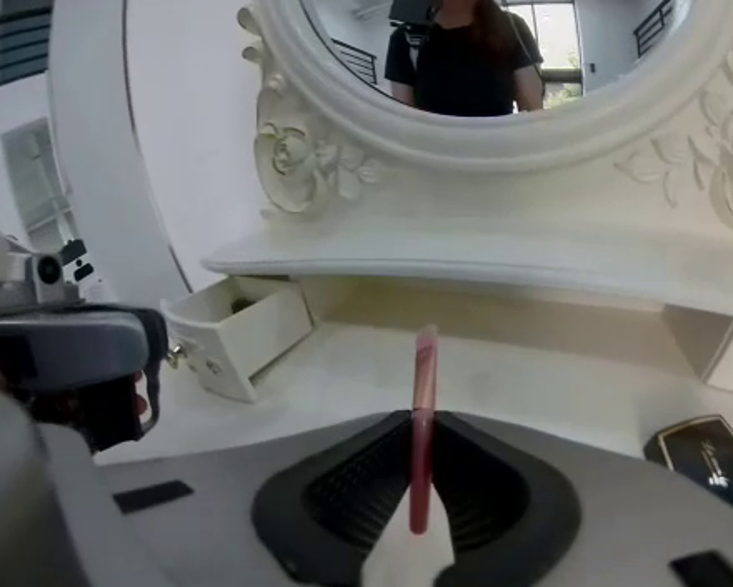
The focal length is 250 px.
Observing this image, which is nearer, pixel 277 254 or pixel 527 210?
pixel 527 210

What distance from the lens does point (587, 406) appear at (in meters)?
0.124

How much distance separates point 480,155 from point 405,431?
0.720 ft

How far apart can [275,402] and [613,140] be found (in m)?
0.359

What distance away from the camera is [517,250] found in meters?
0.154

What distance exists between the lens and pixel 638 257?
106 millimetres

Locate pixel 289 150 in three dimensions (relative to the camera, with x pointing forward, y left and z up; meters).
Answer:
(0.292, 0.102, 0.173)

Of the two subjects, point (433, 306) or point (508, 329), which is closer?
point (508, 329)

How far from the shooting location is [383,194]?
10.85 inches

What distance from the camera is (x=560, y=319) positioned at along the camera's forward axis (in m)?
0.198

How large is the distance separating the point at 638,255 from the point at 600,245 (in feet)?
0.099

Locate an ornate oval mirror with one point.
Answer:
(483, 0)

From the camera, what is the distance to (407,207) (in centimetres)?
26.9

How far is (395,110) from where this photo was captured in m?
0.209

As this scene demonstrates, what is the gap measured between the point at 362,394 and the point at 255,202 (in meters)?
0.410

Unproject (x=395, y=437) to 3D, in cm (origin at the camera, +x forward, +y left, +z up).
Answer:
(9.1, -0.9, -5.6)

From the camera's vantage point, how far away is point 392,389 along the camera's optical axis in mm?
194
